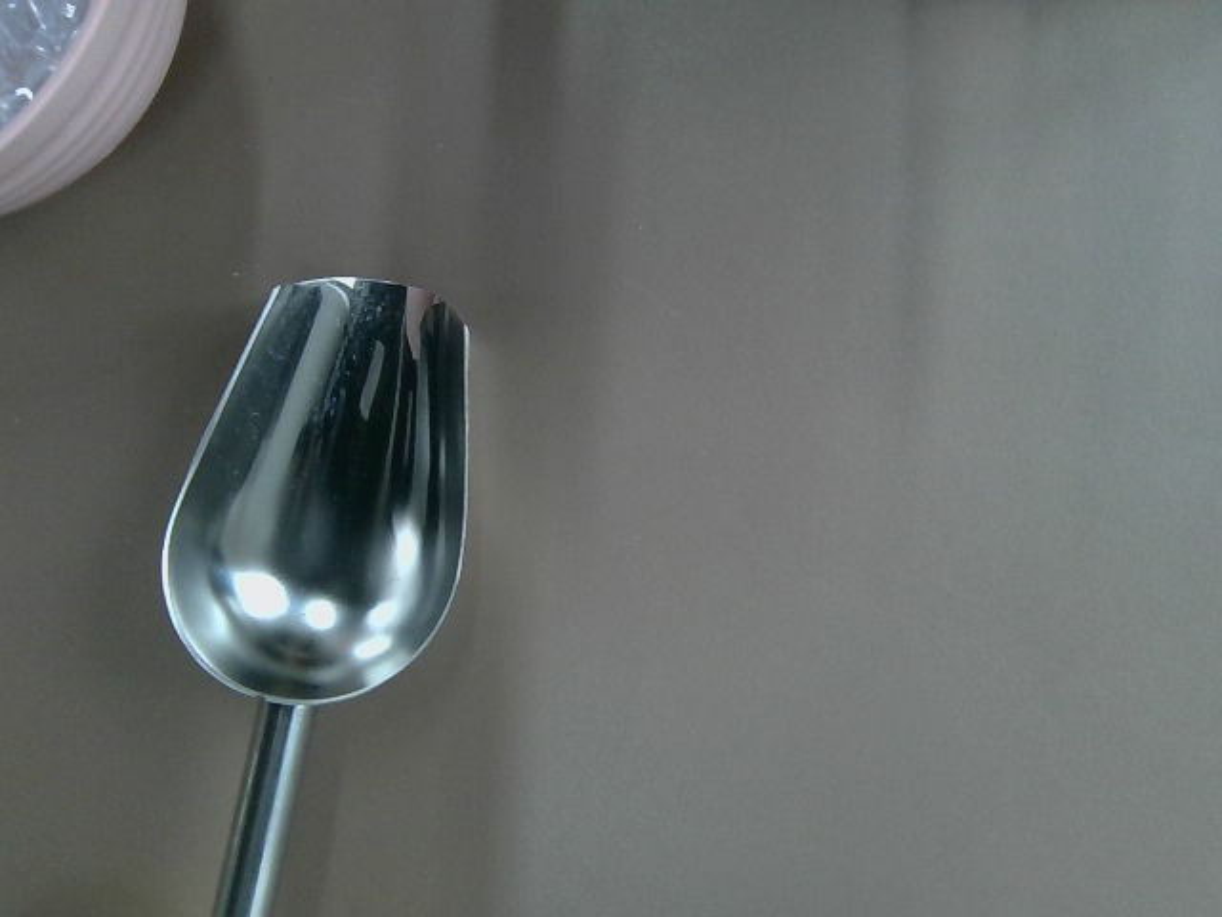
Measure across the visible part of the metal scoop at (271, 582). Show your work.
Actual size ≈ 9.2 cm
Opposite edges: (165, 540), (424, 644)
Apparent size = √((424 − 165)² + (644 − 540)²) = 279 px
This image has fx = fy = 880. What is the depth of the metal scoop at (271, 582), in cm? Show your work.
Depth = focal length × actual size ÷ apparent size = 880 × 9.2 ÷ 279 = 29.0 cm
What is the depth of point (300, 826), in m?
0.334
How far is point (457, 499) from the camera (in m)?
0.304
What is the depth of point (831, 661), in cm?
32.8
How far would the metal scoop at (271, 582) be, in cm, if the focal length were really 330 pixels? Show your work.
Depth = focal length × actual size ÷ apparent size = 330 × 9.2 ÷ 279 = 10.9 cm
